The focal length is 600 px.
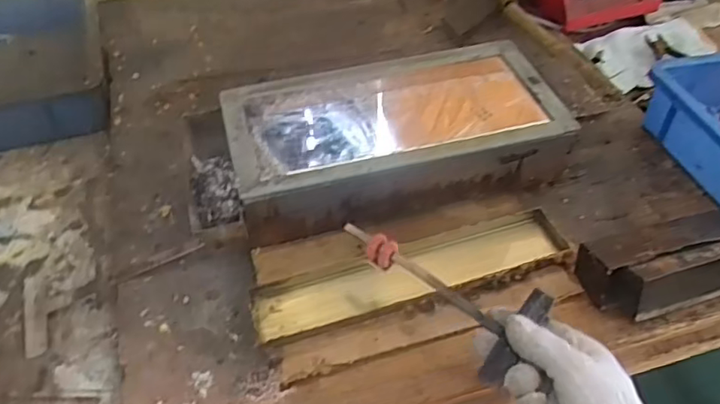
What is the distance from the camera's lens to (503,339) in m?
0.45

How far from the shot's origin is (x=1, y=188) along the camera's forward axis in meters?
0.69

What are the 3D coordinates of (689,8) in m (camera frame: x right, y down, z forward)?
(0.490, -0.288, 0.887)

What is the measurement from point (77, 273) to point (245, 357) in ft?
0.71

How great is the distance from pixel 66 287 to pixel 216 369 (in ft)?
0.65

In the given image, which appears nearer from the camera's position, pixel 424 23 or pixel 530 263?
pixel 530 263

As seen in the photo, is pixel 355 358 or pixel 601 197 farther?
pixel 601 197

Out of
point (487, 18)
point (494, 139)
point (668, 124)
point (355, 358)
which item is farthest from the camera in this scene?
point (487, 18)

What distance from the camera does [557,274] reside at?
55.6 centimetres

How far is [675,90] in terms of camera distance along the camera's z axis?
616mm

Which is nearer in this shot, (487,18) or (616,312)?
(616,312)

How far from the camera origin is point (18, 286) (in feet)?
1.95

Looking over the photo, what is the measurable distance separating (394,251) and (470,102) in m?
0.20

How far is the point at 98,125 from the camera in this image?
748 mm

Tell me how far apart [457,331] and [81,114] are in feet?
1.71

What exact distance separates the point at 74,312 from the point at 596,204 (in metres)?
0.53

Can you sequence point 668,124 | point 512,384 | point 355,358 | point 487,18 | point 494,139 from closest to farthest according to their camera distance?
point 512,384 → point 355,358 → point 494,139 → point 668,124 → point 487,18

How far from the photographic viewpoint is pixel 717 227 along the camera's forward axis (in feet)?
1.77

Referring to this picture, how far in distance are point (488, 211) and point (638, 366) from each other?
19.8 centimetres

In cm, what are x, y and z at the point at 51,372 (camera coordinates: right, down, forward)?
(-27.4, 15.1, 53.1)

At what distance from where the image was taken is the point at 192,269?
22.83 inches

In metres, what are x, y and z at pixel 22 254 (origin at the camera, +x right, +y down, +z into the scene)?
(-0.352, 0.055, 0.622)

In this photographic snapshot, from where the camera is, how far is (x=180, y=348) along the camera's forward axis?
0.52 meters
